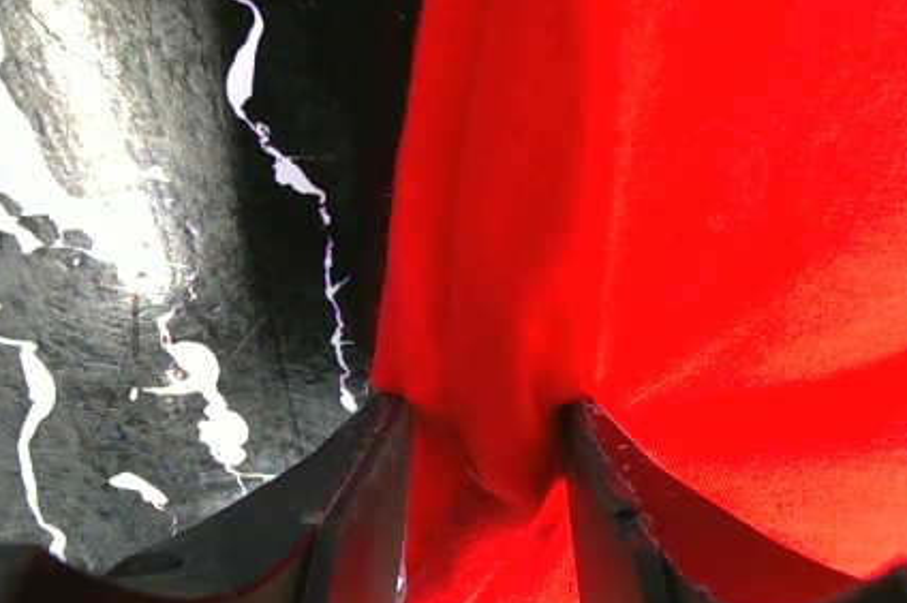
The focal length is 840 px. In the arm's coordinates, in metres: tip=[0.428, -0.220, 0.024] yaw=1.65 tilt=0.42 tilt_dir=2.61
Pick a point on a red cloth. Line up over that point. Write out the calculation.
Red cloth: at (790, 150)
Where the gripper would land: (486, 417)
Offset right in the picture ≈ 0.049 m
Offset up in the picture ≈ 0.047 m
Picture right, in the arm's axes = (cos(yaw), sin(yaw)) = (cos(1.65), sin(1.65)) = (-0.079, 0.997)
Picture up, in the arm's axes = (-sin(yaw), cos(yaw)) = (-0.997, -0.079)
Move = offset right × picture right + offset up × picture up = 0.049 × (-0.079, 0.997) + 0.047 × (-0.997, -0.079) = (-0.051, 0.045) m
Target = tip + move = (0.428, -0.220) + (-0.051, 0.045) = (0.377, -0.175) m
Length of the move = √((-0.051)² + 0.045²) = 0.068 m
Lined up before moving (within 0.02 m)? 0.068 ≥ 0.02, so no
